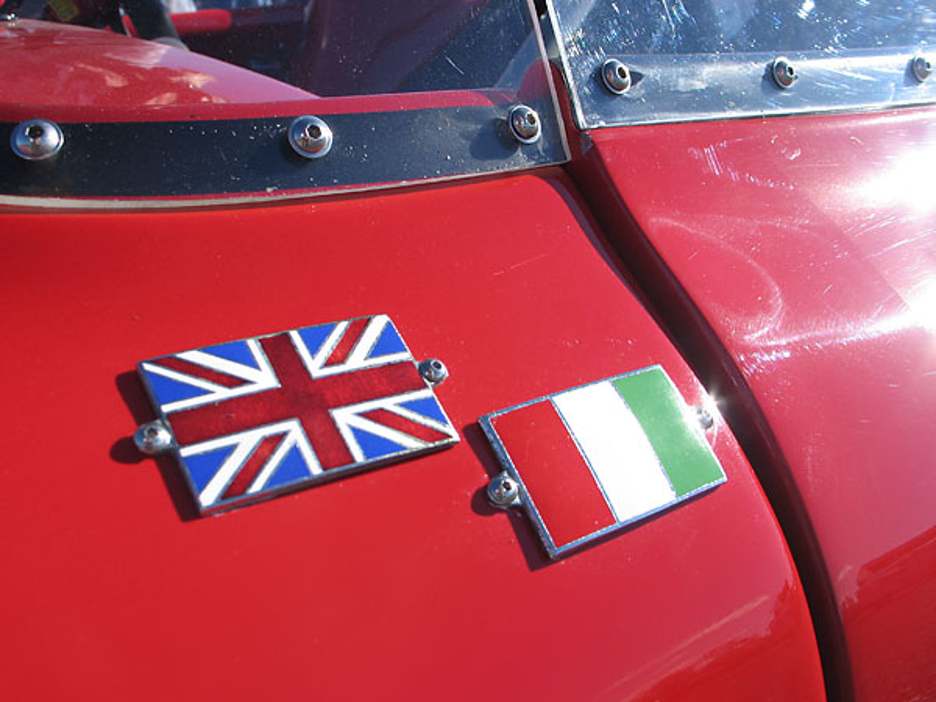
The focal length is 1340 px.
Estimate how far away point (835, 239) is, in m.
0.34
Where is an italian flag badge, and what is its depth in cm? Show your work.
Location: (602, 454)
Edges: (506, 473), (705, 439)
Apparent span = √((705 - 506)² + (473 - 439)²) = 202 px
Actual span ≈ 4.1 cm
Depth = focal length · actual span / apparent span = 1340 · 4.1 / 202 = 27.2 cm
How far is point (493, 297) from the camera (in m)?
0.29
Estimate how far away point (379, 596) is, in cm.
23.8
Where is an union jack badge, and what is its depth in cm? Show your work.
Location: (294, 409)
Edges: (138, 431), (446, 375)
Apparent span = √((446 - 138)² + (431 - 375)²) = 313 px
Actual span ≈ 5.8 cm
Depth = focal length · actual span / apparent span = 1340 · 5.8 / 313 = 24.8 cm
